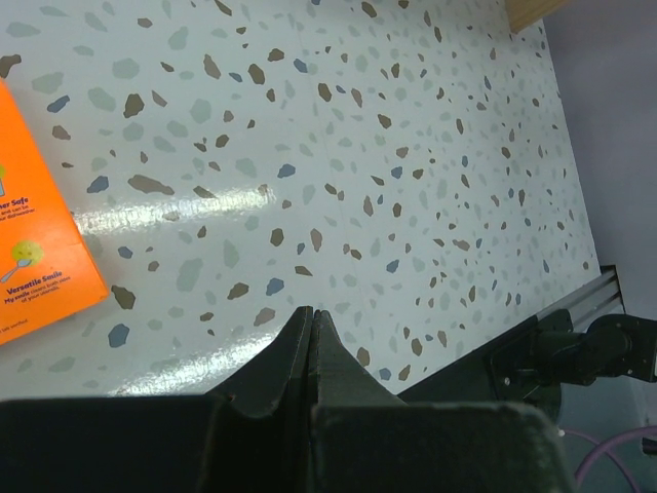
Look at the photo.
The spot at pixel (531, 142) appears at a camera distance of 0.598 meters.
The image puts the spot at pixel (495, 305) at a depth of 0.501 meters.
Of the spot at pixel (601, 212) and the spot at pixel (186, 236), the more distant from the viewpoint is the spot at pixel (601, 212).
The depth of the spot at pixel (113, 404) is 0.033 meters.
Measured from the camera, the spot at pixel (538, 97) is 0.626 meters away.
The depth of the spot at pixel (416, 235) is 0.438 meters.
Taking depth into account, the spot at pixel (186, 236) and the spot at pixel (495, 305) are 0.380 meters apart.
